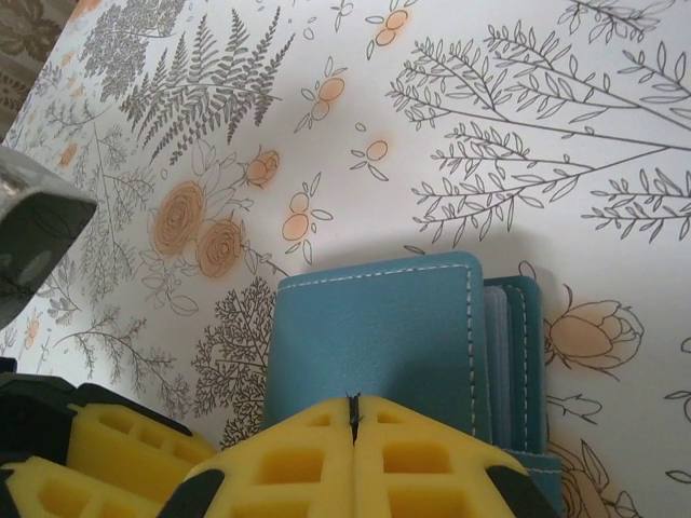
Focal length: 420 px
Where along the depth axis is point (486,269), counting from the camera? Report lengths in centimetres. Approximately 11.9 cm.
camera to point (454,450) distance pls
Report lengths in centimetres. Approximately 6.8 cm.
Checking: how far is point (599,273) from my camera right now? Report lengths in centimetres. Approximately 10.3 cm.
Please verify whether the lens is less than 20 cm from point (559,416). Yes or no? Yes.
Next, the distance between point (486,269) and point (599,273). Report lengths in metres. Approximately 0.028 m.
